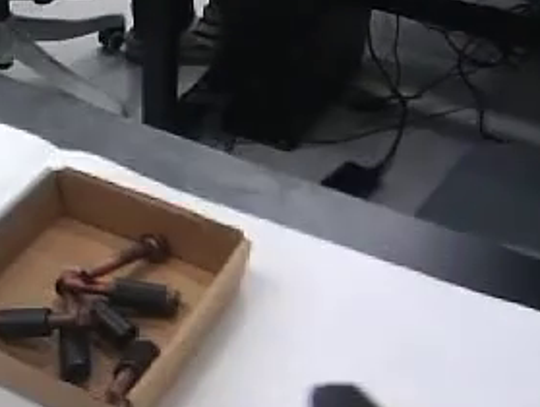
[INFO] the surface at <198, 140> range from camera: 75 in
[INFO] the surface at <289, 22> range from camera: 70 in
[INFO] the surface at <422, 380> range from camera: 23 in
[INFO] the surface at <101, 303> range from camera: 23 in
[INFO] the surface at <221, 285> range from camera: 22 in
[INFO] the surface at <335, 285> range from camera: 25 in
